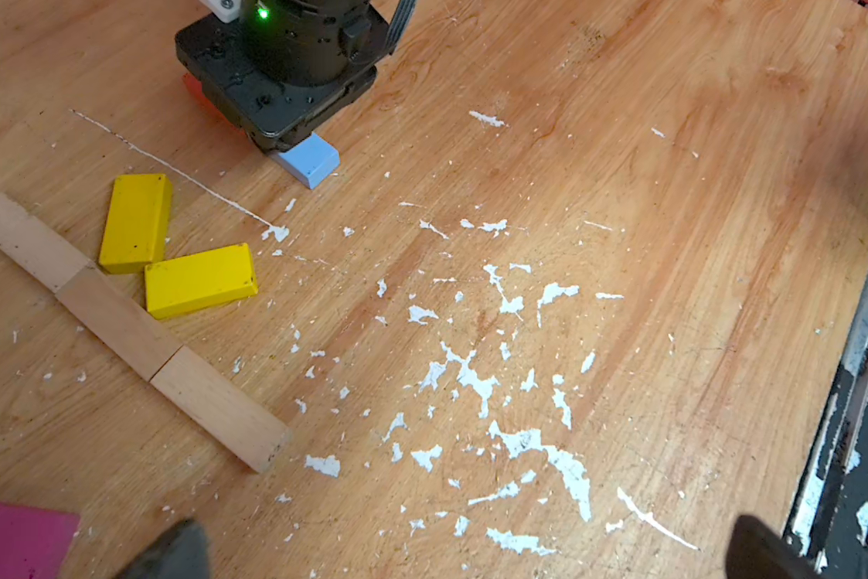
Q1. If crop_x is updated from the blue block at (311, 159)'s center x to the yellow block at (136, 230)'s center x, does the crop move toward the left or right?
A1. left

Q2. If the column index for the yellow block at (136, 230) were accidentally copied from the blue block at (311, 159), would it be too small or too large, with columns numbered left to right?
A2. too large

